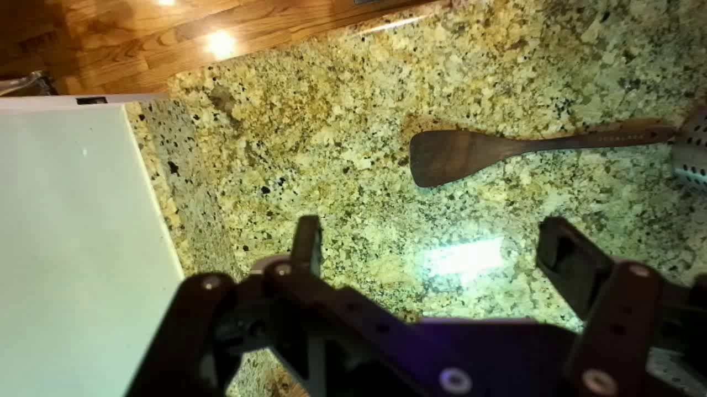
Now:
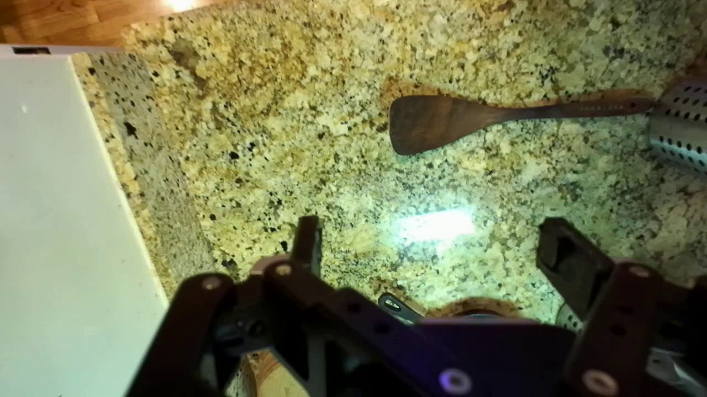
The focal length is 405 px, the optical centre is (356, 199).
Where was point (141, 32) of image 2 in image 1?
[184, 81]
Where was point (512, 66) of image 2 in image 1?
[528, 100]
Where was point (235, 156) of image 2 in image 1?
[267, 191]
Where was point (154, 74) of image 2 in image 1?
[195, 117]
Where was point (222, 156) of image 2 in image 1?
[254, 190]
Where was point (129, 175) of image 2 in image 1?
[171, 209]
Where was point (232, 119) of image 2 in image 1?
[264, 156]
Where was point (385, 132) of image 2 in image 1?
[406, 166]
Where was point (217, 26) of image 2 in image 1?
[251, 73]
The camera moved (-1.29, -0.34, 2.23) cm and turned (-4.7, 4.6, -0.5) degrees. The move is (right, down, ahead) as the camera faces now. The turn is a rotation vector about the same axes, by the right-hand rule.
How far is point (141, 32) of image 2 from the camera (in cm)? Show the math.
Match in image 1: (184, 81)
Lens distortion: small
With the camera's turn undone = (184, 81) rotated by (4.7, -4.6, 0.5) degrees = (140, 37)
Shift in y = 37 - 32 = 5 px, too small to triangulate
Estimated depth ≈ 48.5 cm
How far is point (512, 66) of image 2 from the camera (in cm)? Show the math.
Match in image 1: (528, 100)
Lens distortion: small
With the camera's turn undone = (528, 100) rotated by (4.7, -4.6, 0.5) degrees = (495, 69)
Shift in x = 495 - 512 = -17 px
Pixels from centre = 495 - 356 = 139 px
Depth = (focal length * move right - pixels from centre * move ahead) / shift = (405 * (-1.29) - 139 * 2.23) / (-17) = (-522.45 - 309.97) / (-17) = -832.42 / (-17) = 49.0 cm
